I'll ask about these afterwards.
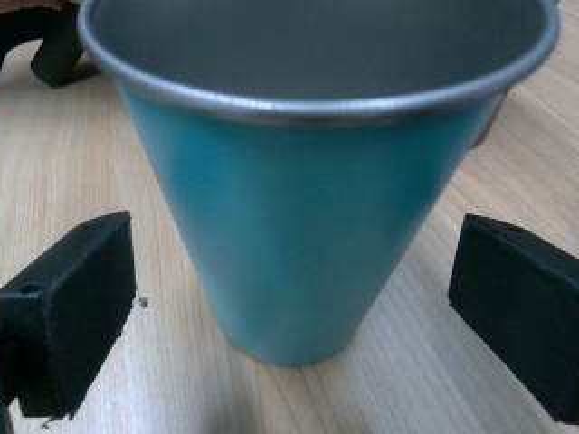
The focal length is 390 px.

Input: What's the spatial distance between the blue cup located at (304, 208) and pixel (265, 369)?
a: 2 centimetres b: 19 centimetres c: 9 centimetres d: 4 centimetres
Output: c
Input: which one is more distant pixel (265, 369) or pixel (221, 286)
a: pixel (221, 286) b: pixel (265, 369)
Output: b
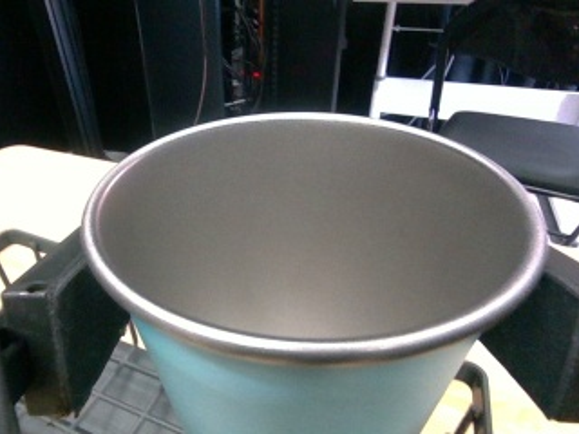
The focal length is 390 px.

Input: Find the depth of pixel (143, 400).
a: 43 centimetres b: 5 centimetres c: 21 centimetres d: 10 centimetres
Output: c
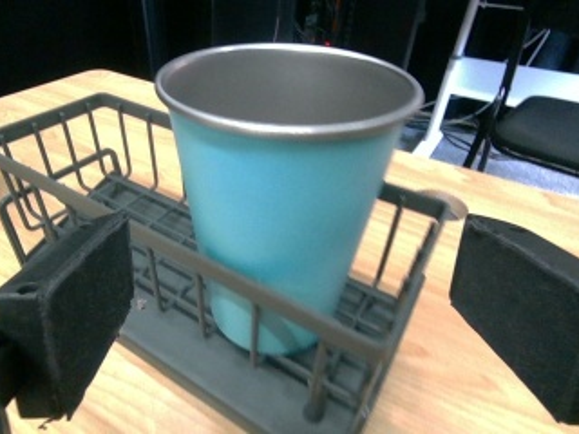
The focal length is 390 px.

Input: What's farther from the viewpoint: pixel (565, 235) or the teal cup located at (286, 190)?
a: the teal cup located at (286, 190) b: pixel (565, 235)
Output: b
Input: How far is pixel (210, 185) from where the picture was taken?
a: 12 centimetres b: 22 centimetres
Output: a
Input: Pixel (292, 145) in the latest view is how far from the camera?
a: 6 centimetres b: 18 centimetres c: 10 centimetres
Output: c
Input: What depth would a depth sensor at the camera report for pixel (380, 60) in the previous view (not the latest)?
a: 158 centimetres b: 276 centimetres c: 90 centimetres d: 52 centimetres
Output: a
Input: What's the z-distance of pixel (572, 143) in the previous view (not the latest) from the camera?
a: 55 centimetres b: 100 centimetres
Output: b
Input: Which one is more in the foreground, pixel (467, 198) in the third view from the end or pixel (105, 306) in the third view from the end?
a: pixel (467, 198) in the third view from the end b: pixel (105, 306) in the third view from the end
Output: b
